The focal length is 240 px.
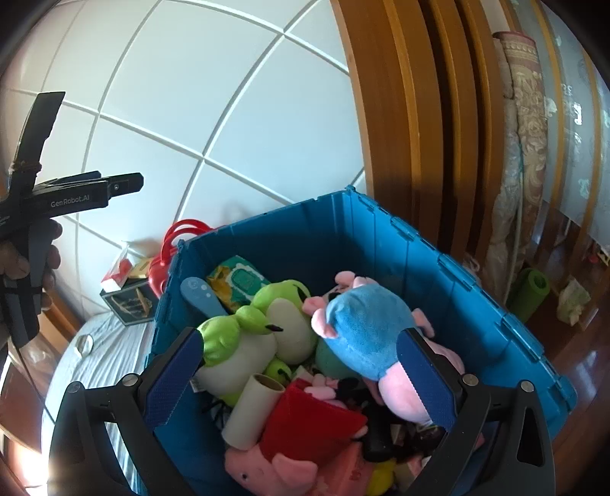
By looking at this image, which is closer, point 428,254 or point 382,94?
point 428,254

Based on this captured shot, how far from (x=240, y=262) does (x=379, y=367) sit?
38.7 centimetres

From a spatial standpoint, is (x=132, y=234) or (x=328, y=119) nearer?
(x=328, y=119)

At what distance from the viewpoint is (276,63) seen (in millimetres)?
452

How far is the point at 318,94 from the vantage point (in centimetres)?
51.6

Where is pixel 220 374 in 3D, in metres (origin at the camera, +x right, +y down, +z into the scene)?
(-0.094, 0.132, 0.241)

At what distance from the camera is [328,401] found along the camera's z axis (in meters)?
0.222

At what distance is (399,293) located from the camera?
37.9cm

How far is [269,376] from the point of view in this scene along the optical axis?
0.897 ft

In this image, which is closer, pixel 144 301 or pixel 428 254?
pixel 428 254

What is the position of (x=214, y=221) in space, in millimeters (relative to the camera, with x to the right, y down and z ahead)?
(-270, -122, 694)

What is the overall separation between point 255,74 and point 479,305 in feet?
2.216

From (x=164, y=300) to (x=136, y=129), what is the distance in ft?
1.799

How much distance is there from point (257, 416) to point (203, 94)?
70.5cm

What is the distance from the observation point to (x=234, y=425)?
0.743 ft

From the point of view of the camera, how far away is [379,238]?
411 mm

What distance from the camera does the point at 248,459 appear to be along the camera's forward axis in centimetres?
20.3

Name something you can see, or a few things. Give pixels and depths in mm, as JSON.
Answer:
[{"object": "deep blue plastic crate", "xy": [438, 263], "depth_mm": 267}, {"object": "blue-and-pink plush pig", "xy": [365, 336], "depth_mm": 212}, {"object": "cream belly", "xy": [253, 355], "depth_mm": 264}]
